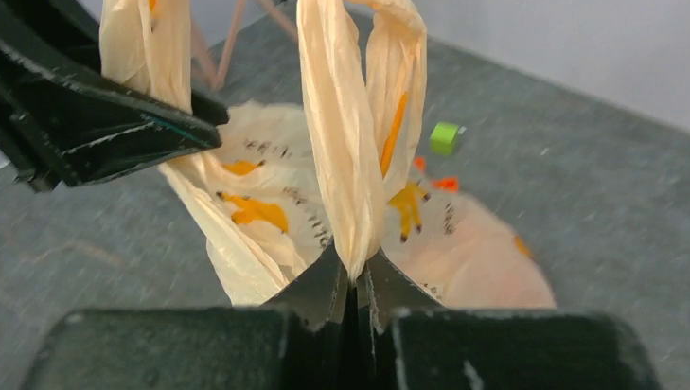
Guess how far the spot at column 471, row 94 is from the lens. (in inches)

21.2 in

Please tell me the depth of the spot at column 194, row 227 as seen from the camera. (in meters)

0.463 m

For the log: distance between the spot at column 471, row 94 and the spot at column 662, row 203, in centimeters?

25.0 cm

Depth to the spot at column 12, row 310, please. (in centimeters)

42.7 cm

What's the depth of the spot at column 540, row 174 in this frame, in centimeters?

44.0 cm

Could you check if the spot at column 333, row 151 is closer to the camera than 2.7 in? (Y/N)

N

